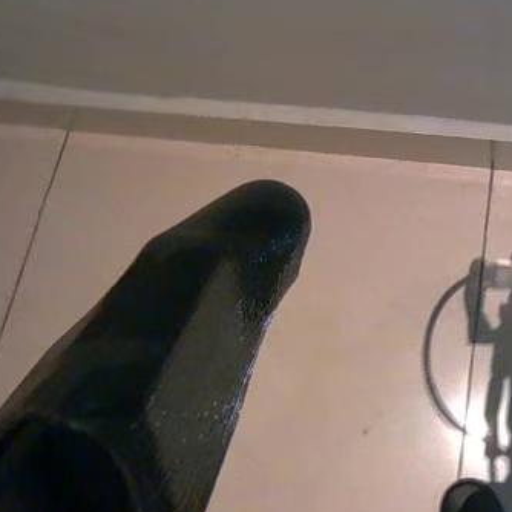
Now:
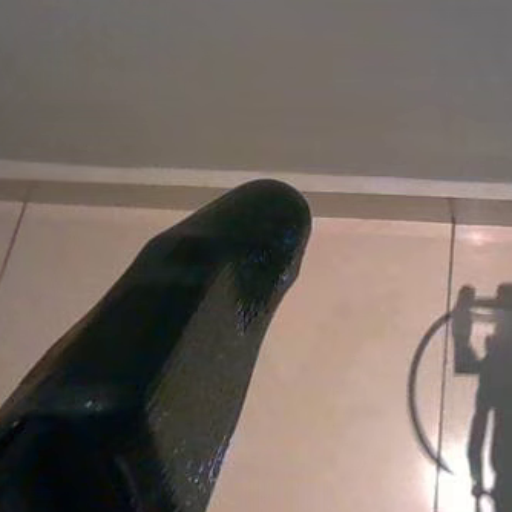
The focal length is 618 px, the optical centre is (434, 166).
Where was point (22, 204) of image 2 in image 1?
[65, 132]
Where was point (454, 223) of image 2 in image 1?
[494, 167]
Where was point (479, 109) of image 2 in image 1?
out of view
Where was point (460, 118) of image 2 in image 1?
[510, 55]
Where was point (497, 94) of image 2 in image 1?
out of view
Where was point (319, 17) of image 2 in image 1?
out of view
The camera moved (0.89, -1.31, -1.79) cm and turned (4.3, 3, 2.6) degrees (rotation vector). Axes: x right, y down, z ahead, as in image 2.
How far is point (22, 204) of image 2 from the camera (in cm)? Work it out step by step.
Match in image 1: (65, 132)
Lens distortion: too large to triangulate
Estimated depth: about 80.0 cm
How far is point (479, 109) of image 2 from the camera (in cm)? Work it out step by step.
Match in image 1: out of view, so can't triangulate
Estimated depth: about 48.2 cm
